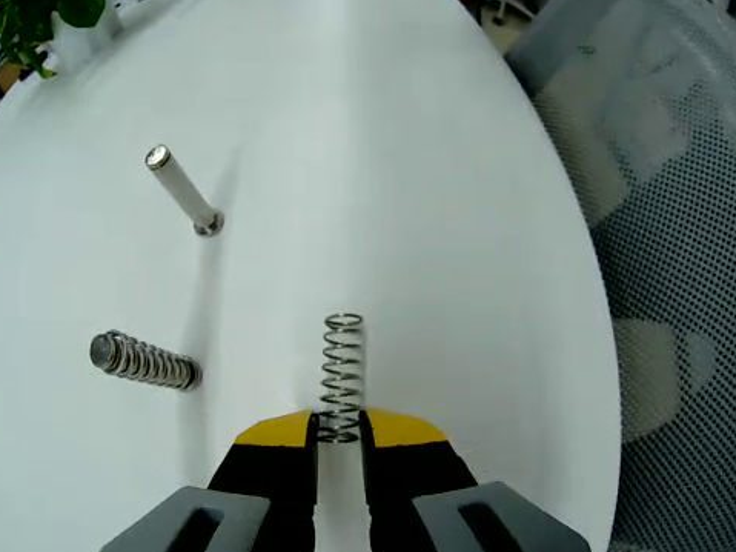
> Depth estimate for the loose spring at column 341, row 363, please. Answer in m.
Roughly 0.132 metres.
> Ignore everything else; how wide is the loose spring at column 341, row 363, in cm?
That'd be about 1.7 centimetres.
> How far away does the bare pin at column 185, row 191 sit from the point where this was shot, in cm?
Close to 13.6 centimetres.
